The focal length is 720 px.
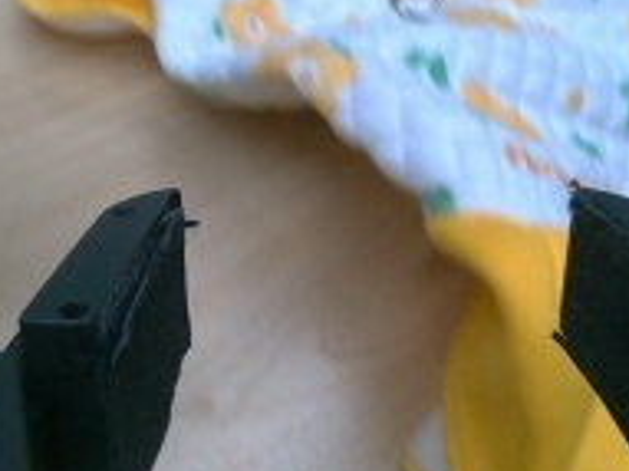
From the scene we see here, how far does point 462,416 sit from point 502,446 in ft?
0.04

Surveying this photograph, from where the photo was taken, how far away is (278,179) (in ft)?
0.72

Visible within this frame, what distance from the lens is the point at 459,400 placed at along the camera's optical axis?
169 millimetres

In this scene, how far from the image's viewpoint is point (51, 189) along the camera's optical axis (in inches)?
8.09

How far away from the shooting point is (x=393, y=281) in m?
0.20

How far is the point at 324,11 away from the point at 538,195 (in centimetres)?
9.5

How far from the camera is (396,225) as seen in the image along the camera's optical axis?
21.6 centimetres

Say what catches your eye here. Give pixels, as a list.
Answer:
- small metal ring (413, 1)

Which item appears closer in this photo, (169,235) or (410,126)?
(169,235)

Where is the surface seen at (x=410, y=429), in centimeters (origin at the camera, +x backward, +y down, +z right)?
(-18.0, 4.8, 2.4)

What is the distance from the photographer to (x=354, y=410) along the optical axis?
0.18 meters

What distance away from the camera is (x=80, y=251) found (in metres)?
0.08

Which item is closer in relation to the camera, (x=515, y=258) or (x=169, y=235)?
(x=169, y=235)

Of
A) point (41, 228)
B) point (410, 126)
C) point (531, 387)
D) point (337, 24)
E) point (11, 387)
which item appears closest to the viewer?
point (11, 387)

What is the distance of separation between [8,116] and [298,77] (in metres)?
0.09

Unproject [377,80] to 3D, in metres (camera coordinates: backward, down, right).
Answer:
(-0.186, -0.041, 0.016)

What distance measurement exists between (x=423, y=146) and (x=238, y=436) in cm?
8.3

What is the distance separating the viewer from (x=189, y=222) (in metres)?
0.20
